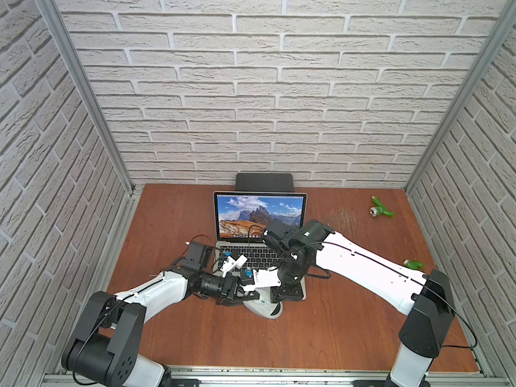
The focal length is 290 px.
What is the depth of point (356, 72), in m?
0.90
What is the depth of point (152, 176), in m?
1.23
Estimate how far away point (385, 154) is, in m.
1.15
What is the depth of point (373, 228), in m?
1.12
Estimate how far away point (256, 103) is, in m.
0.98
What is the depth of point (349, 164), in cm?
118.4
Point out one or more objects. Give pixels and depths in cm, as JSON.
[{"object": "green hose nozzle", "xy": [379, 209], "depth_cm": 112.8}, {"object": "black plastic tool case", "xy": [244, 182], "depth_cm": 118.8}]
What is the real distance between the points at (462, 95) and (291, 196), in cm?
62.5
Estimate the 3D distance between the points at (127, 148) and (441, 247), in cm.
122.5
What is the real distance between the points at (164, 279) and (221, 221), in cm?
41.2
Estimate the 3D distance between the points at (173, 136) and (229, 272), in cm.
59.3
